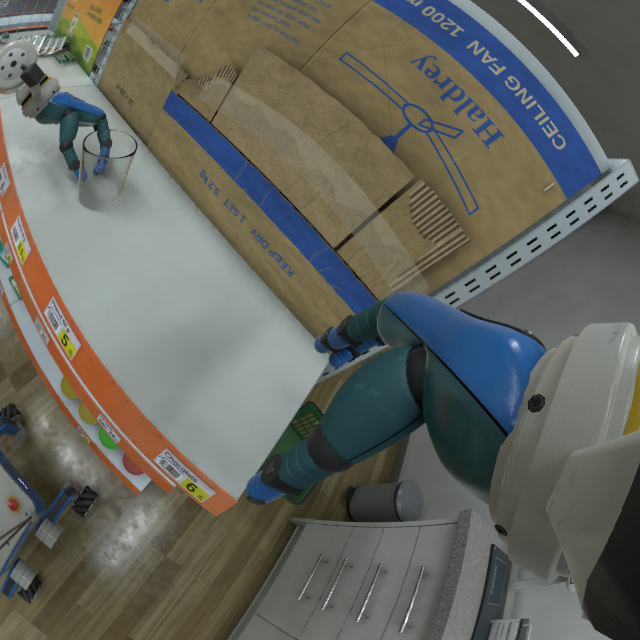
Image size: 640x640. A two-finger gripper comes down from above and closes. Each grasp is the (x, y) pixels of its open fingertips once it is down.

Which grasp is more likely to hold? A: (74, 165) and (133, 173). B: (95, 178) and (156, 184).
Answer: A

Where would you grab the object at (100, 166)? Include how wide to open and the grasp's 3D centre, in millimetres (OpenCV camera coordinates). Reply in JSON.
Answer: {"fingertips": [[72, 168], [132, 176]], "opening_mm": 88, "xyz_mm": [-277, -188, 237]}

